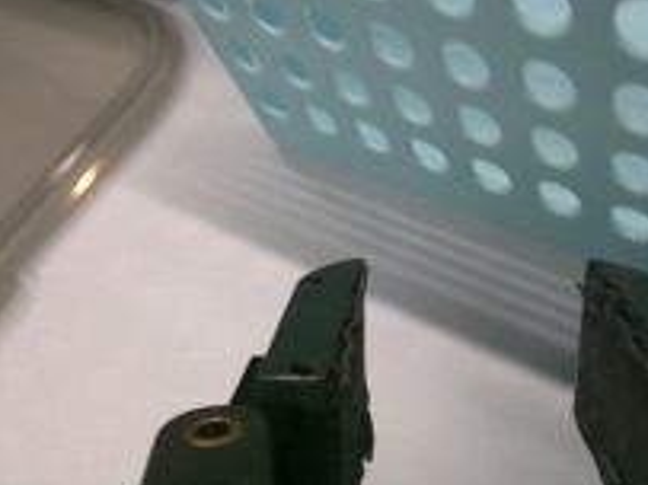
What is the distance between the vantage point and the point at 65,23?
0.258 metres

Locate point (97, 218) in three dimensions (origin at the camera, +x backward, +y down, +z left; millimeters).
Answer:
(-200, -6, 61)

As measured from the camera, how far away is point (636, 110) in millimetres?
98

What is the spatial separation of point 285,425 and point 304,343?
10mm

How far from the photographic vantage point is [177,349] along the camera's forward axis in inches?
6.57

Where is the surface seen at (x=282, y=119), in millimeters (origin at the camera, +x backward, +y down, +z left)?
(-174, -30, 10)

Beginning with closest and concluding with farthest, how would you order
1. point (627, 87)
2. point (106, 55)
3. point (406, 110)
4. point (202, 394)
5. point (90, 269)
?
point (627, 87) → point (406, 110) → point (202, 394) → point (90, 269) → point (106, 55)

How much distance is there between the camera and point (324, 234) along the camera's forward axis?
0.172 meters

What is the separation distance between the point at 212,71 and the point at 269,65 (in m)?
0.071

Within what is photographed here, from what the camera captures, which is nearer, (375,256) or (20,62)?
(375,256)

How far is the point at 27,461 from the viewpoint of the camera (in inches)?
6.38

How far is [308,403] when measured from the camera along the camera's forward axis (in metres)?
0.073

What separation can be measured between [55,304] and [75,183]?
0.039m

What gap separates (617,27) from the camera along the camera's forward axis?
3.46 inches

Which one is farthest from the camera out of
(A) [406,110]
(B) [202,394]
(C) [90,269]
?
(C) [90,269]

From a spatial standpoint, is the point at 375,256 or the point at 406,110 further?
the point at 375,256

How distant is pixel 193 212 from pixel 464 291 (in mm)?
79

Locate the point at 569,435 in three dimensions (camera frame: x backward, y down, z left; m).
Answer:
(-0.127, 0.037, -0.047)

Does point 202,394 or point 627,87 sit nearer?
point 627,87

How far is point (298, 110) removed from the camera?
0.164 meters

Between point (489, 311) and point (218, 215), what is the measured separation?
78 millimetres

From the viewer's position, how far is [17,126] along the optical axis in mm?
232

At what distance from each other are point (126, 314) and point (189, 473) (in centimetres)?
11.9
